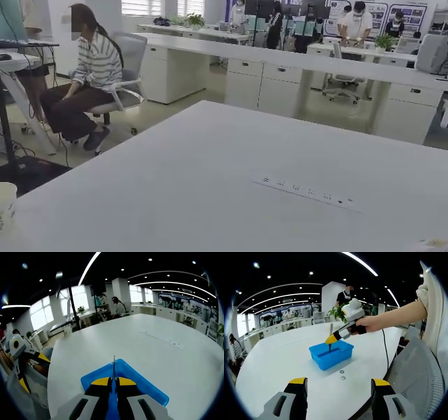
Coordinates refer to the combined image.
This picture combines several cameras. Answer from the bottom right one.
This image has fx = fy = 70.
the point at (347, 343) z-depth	35.0 centimeters.
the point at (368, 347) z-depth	42.1 centimeters.
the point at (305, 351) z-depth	38.1 centimeters.
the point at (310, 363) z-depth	28.9 centimeters.
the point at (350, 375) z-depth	23.6 centimeters.
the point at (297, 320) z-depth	243.9 centimeters.
